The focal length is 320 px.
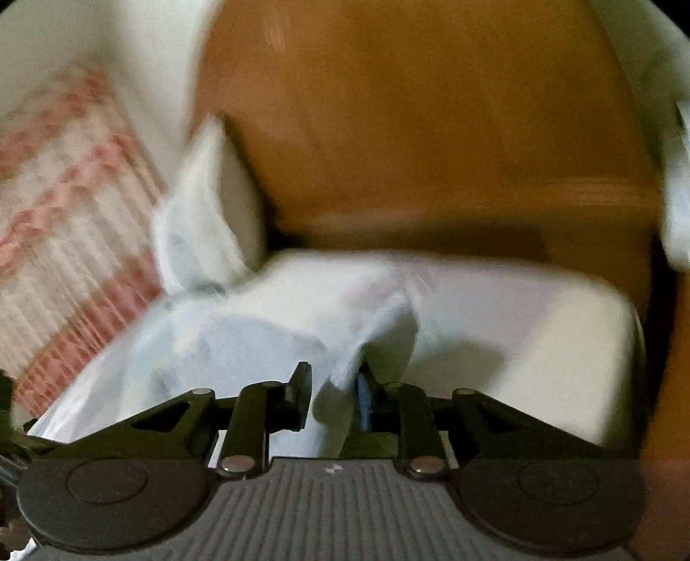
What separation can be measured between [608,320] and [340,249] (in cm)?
41.7

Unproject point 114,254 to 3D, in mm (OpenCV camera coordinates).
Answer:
(-1669, -316, 2002)

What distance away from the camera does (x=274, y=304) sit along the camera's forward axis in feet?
1.468

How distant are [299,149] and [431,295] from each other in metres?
0.324

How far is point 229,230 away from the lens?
59.7 cm

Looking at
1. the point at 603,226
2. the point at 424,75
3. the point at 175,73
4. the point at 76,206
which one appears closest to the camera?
the point at 603,226

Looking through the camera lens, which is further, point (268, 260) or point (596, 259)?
point (268, 260)

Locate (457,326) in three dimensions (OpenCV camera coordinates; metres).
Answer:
(0.083, 0.020, 0.211)

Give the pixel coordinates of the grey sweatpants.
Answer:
(242, 345)

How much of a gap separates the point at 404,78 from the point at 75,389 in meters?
1.453

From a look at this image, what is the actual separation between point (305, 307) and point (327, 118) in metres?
0.238

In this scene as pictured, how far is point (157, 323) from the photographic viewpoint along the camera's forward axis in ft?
2.928

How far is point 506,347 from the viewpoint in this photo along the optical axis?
171mm

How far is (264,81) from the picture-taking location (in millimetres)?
436

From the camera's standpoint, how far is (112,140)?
183.2 cm

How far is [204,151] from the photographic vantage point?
1.917 ft

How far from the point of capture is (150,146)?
6.629ft

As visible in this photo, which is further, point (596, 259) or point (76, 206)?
point (76, 206)
